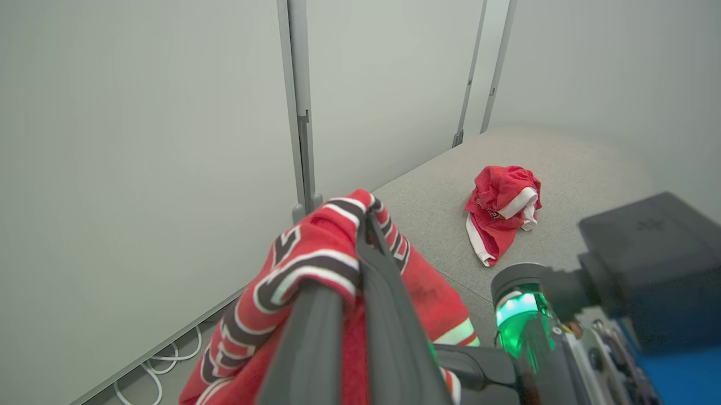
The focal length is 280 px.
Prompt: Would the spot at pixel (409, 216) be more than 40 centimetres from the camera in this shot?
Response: yes

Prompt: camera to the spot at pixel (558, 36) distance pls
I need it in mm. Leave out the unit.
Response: 1092

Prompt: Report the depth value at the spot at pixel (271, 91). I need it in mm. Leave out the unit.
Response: 618

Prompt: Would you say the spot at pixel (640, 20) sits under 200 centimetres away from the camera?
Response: yes

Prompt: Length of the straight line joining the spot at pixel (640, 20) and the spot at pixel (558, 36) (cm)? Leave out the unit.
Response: 26

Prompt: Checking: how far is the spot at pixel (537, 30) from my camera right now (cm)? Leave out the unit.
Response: 114

